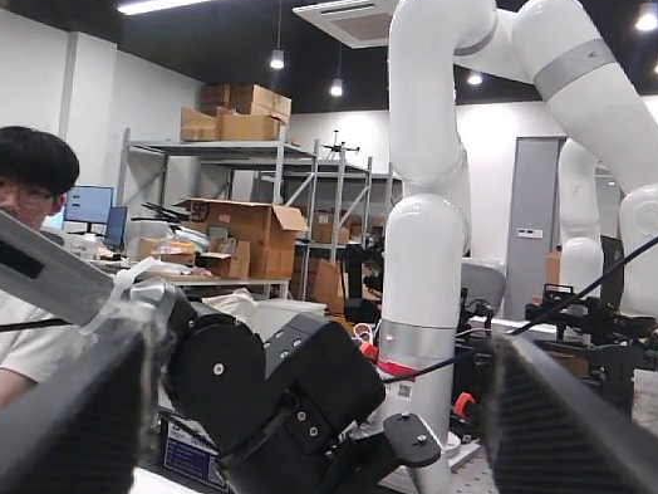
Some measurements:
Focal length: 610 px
Estimate the distance that separates the surface at column 431, row 113 and the surface at column 219, row 33. (in centimetres) -> 539
Estimate the distance that separates the surface at column 18, row 73 and the surface at column 320, row 407. (in centimetres) -> 469
Estimate the distance that separates the surface at column 340, row 195 and the surface at column 657, row 146. (in centimetres) -> 471
What's the distance to the surface at column 320, row 407 from the camera position (centimetres)? -> 38
Of the surface at column 18, row 73 and the surface at column 431, row 113, which has the smaller depth? -> surface at column 431, row 113
I want to know how far the surface at column 340, row 195 is from the camera. (in centimetres) -> 542
